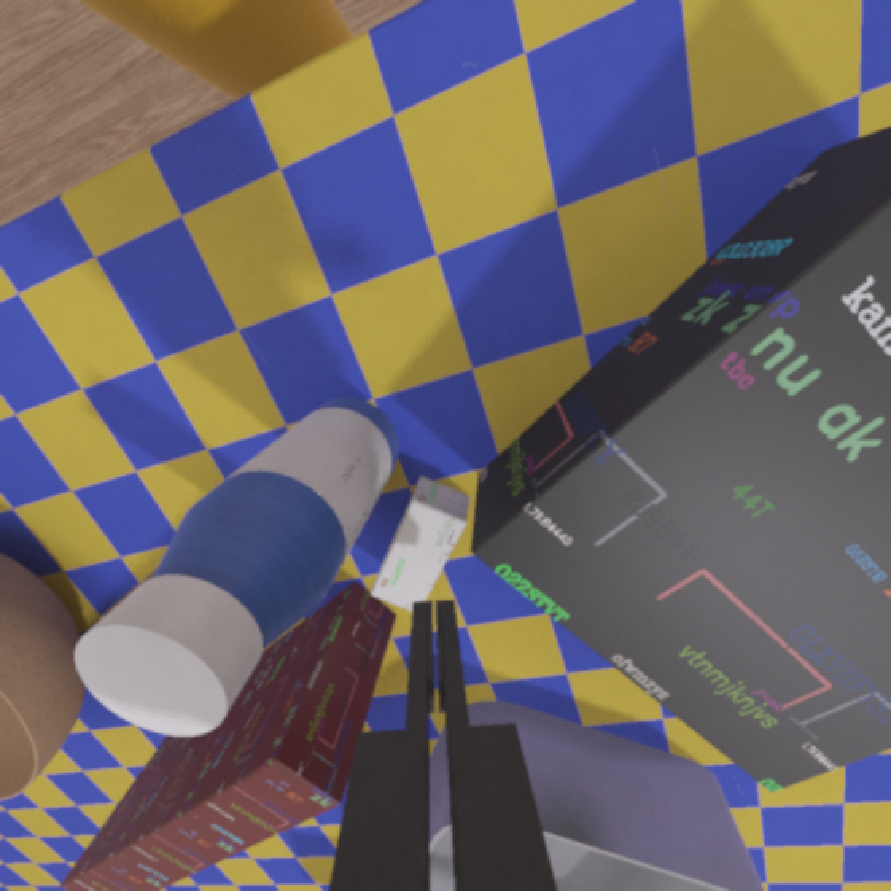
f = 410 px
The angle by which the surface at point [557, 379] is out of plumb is 90°.
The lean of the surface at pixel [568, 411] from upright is 0°.
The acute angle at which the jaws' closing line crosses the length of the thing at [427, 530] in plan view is 67°.
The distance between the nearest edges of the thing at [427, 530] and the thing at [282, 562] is 1.3 centimeters.
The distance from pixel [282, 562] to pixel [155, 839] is 17.5 centimeters.
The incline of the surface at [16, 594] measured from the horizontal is 60°.
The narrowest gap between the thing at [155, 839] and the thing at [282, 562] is 5.7 centimeters.
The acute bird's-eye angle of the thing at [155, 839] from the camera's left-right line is 44°.
